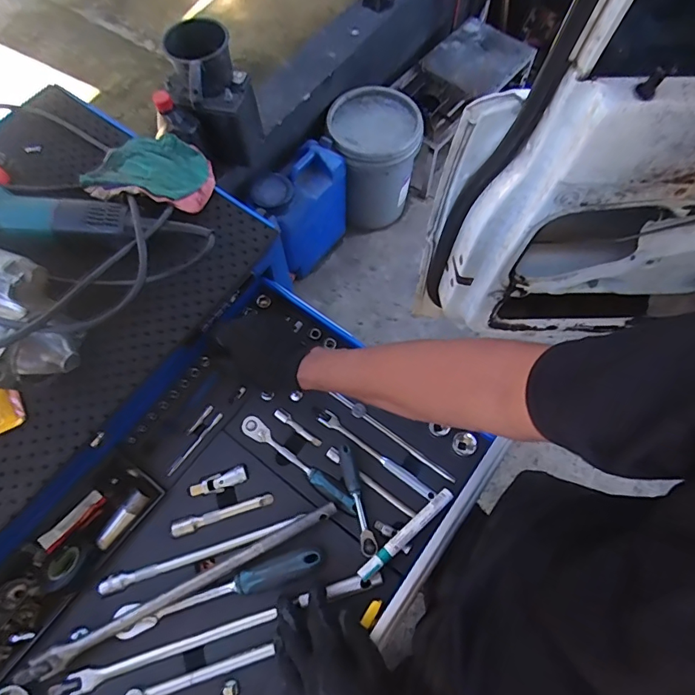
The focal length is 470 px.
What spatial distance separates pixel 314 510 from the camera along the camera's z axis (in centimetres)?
55.8

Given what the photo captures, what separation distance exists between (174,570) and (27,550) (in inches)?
6.95

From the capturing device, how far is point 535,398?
1.162 ft

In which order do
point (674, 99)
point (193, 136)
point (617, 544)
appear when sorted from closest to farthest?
point (617, 544)
point (674, 99)
point (193, 136)

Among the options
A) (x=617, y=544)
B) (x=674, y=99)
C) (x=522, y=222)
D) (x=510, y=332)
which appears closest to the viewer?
(x=617, y=544)

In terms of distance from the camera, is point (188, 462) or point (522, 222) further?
point (188, 462)

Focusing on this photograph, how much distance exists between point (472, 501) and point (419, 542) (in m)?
0.08

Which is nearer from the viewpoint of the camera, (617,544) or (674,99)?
(617,544)

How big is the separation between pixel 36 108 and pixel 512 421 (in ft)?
2.57

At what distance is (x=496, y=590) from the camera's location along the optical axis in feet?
1.38

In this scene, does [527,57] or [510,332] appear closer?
[510,332]

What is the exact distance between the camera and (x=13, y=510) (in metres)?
0.49

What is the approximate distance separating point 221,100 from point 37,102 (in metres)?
0.47

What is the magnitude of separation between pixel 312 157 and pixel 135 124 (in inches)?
44.34

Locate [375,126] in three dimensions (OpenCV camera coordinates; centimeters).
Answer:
(8.3, -65.2, 138.1)

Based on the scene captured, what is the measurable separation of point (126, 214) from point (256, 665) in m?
0.53

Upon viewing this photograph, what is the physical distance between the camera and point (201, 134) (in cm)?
113.6

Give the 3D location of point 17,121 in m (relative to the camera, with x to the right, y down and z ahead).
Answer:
(-0.482, -0.329, 0.682)

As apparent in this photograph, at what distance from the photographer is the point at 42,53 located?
6.739ft

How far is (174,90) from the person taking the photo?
1.09 metres

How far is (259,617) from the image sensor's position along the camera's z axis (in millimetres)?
523

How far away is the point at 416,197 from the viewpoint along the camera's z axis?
1.72 meters

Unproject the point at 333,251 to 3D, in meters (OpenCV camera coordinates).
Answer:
(-0.049, -0.342, 1.663)
